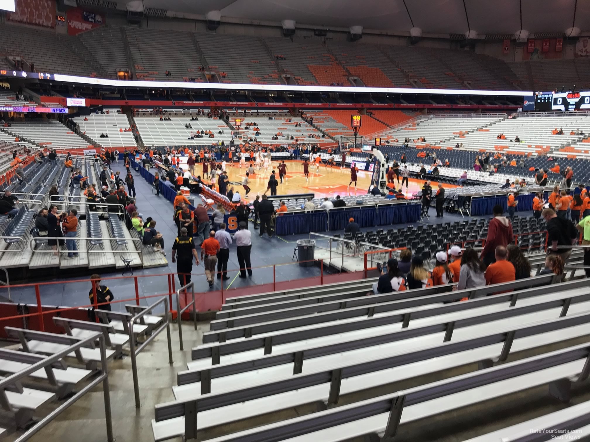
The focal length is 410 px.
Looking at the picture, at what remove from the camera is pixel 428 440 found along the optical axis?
256cm

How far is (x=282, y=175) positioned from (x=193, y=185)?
21.0ft

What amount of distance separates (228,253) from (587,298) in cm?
789

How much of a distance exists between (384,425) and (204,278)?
352 inches

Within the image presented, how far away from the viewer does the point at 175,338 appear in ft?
20.8

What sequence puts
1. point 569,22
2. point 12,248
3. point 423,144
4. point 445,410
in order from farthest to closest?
point 569,22, point 423,144, point 12,248, point 445,410

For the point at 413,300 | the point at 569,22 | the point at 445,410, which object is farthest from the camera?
the point at 569,22

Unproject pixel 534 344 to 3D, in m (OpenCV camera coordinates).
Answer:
(2.05, 1.06, 3.47)

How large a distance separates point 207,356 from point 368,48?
7548cm

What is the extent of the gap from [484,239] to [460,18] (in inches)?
2729

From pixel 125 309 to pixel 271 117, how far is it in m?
49.5

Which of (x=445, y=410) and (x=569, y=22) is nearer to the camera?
(x=445, y=410)

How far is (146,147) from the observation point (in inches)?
1658

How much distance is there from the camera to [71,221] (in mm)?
11117

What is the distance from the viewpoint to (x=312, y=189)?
25.2 metres

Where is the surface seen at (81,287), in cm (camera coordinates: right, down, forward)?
(-516, 161, 979)

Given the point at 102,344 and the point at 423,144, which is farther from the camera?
the point at 423,144

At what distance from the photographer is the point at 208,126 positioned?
50.1 metres

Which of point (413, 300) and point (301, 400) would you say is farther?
point (413, 300)

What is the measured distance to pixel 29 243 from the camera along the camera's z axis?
36.8 feet

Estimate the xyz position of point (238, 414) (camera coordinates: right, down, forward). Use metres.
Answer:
(-0.38, 1.30, 2.73)

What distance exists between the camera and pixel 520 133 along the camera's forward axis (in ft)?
130

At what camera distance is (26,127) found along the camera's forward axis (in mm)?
37438
